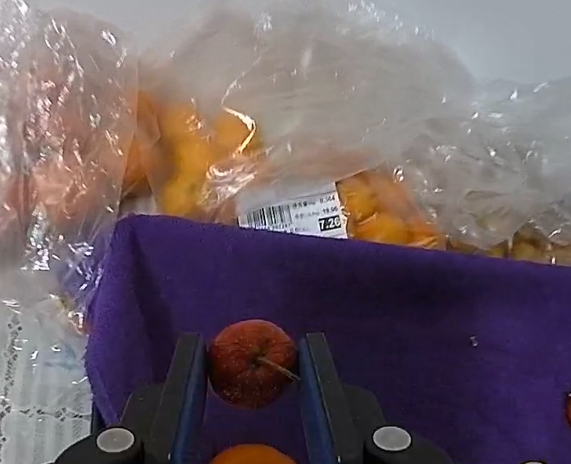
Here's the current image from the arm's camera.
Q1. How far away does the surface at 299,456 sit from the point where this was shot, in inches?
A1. Around 7.5 in

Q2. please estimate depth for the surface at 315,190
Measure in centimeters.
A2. Around 26.3 cm

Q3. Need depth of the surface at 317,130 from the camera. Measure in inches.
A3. Around 9.9 in

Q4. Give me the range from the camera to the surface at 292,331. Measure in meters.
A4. Around 0.234 m

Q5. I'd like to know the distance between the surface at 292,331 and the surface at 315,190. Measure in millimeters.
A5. Around 78 mm

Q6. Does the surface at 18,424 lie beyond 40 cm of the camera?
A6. No

